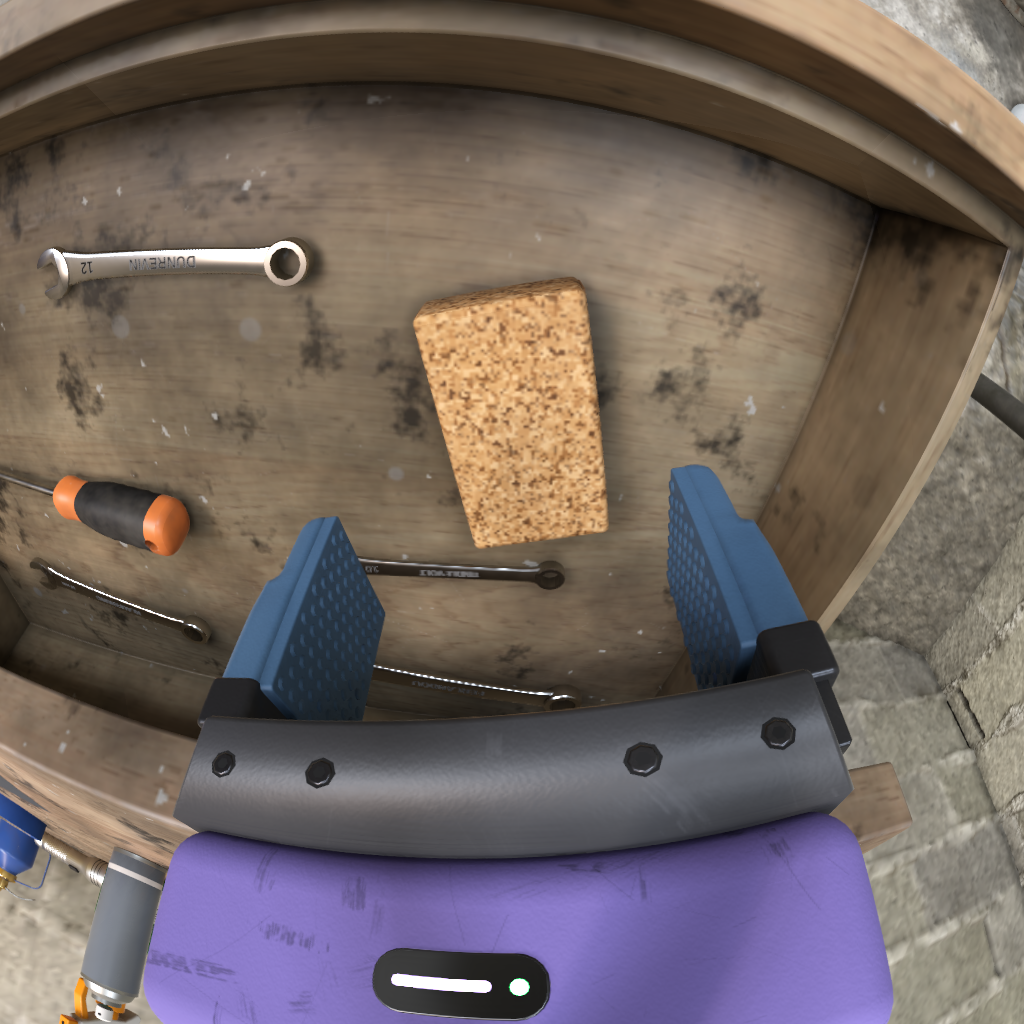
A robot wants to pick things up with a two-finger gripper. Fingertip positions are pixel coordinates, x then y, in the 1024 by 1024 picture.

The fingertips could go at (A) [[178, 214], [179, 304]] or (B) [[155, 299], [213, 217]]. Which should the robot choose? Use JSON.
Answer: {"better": "A", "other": "slips"}

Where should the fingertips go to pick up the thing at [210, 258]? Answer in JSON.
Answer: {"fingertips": [[152, 223], [158, 297]]}

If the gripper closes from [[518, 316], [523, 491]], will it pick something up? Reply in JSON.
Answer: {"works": false, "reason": "too_narrow"}

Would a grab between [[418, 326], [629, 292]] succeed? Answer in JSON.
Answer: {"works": false, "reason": "off_balance"}

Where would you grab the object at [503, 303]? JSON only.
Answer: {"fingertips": [[426, 426], [618, 397]]}

